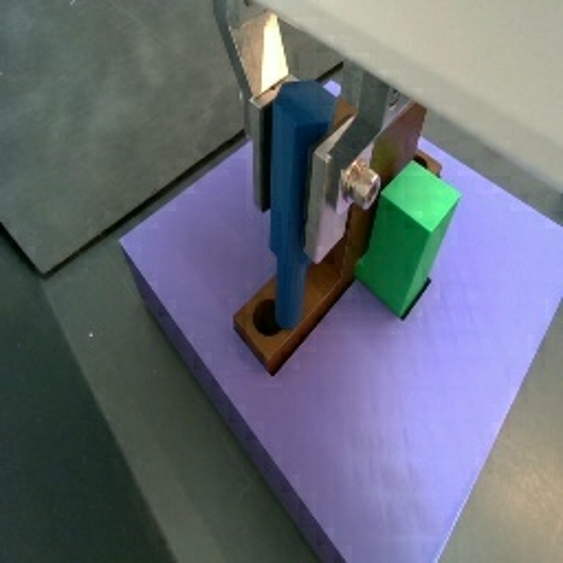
1. Please tell me the depth of the spot at pixel (214, 509) as seen from the camera. (in centimeters)
about 20.7 centimeters
2. Report the depth value at the spot at pixel (451, 71). (in centimeters)
about 6.4 centimeters
3. Give me the range from the camera to the spot at pixel (199, 78). (in centimeters)
about 35.1 centimeters
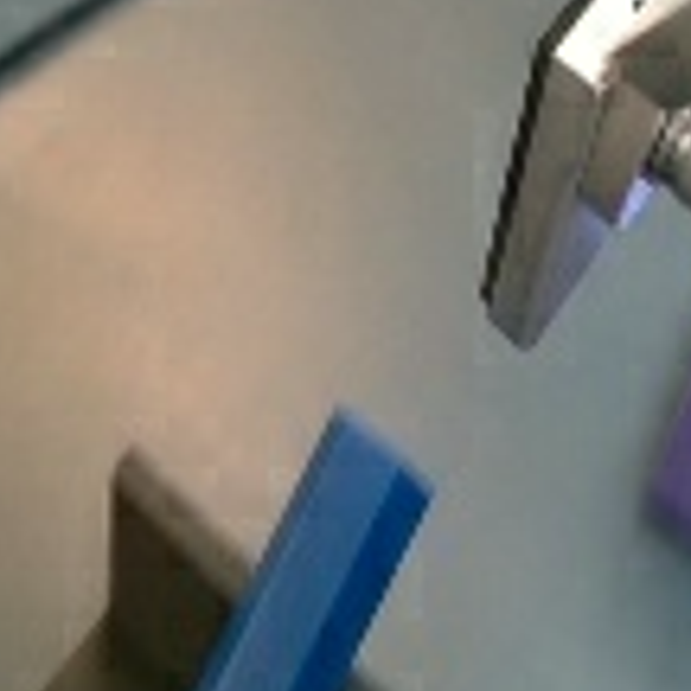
4. Please tell me the depth of the spot at pixel (220, 335) as seen from the camera. (in centimeters)
about 30.4 centimeters
5. Report the depth value at the spot at pixel (47, 175). (in centimeters)
about 32.5 centimeters
6. Give me the range from the camera to the spot at pixel (387, 73). (in centimeters)
about 39.1 centimeters
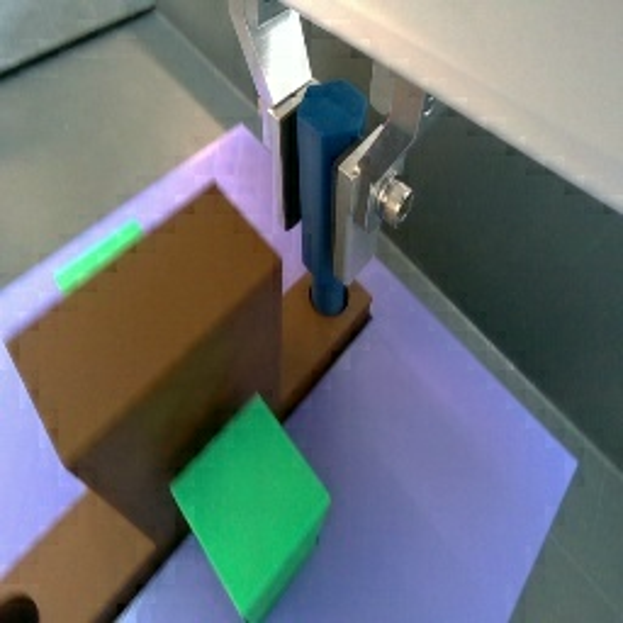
7. Please tell me the depth of the spot at pixel (446, 312) as seen from the camera. (in centimeters)
about 25.8 centimeters
8. Report the depth value at the spot at pixel (422, 54). (in centimeters)
about 7.1 centimeters
9. Give me the range from the camera to the spot at pixel (64, 320). (in centimeters)
about 8.8 centimeters
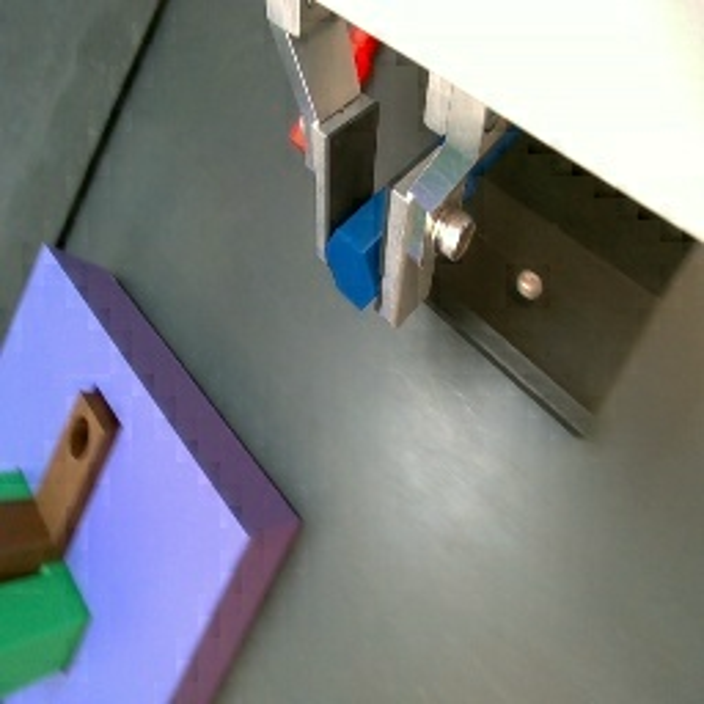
10. Please tell me the depth of the spot at pixel (419, 578) as seen from the camera. (in centimeters)
about 22.4 centimeters
11. Report the depth value at the spot at pixel (152, 422). (in centimeters)
about 24.1 centimeters
12. Give me the range from the camera to the spot at pixel (248, 301). (in centimeters)
about 29.0 centimeters
